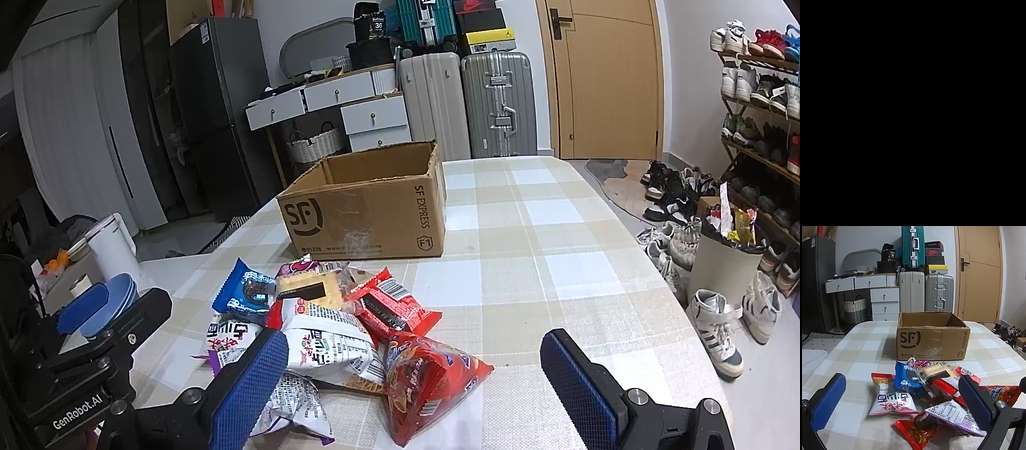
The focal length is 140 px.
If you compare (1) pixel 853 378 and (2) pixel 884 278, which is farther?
(2) pixel 884 278

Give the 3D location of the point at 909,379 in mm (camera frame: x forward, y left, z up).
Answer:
(235, 7, -74)

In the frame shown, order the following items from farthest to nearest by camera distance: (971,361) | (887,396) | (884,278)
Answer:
1. (884,278)
2. (971,361)
3. (887,396)

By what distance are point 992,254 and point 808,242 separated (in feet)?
10.33

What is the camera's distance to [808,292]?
1444 millimetres

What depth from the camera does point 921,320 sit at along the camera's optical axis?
0.50 meters

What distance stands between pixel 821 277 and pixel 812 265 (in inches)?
9.65

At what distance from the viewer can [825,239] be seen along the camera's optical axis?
4.290ft

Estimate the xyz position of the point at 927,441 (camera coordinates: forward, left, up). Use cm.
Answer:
(16.2, -2.5, -15.9)

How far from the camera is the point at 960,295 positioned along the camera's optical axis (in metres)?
2.23

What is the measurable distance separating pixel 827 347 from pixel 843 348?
120.1 cm

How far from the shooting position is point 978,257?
1934 millimetres

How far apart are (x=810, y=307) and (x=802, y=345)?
23.82 inches

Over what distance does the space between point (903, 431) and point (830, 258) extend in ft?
7.83

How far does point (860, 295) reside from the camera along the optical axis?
1.95 meters

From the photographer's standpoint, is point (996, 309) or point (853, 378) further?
point (996, 309)

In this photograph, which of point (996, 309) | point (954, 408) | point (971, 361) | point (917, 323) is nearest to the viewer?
point (954, 408)

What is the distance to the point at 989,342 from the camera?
517 mm

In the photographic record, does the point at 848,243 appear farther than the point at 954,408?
Yes

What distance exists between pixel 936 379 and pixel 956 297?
2.28 meters

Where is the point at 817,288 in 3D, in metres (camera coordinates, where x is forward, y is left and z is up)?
(1.417, 1.326, 0.696)

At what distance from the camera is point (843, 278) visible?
1.41m

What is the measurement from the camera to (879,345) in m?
0.47
